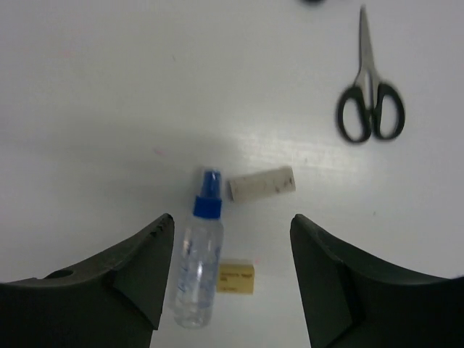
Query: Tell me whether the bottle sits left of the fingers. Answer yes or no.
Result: Yes
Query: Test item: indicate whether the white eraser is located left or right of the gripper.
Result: Right
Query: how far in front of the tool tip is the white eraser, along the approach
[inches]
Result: 2.8 inches
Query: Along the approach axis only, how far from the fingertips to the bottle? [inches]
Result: 1.8 inches
